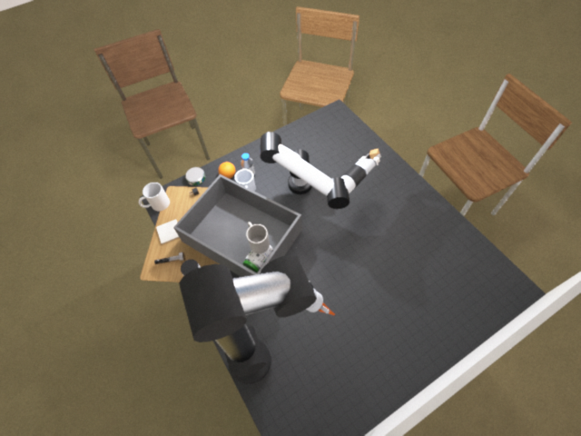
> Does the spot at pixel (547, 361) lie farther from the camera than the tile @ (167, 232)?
yes
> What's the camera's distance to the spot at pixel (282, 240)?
1.39 m
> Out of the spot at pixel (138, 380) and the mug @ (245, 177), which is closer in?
the mug @ (245, 177)
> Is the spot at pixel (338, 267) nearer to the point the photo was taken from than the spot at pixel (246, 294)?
no
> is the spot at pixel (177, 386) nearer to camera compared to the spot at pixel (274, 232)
no
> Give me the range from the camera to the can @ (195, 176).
1.68 m
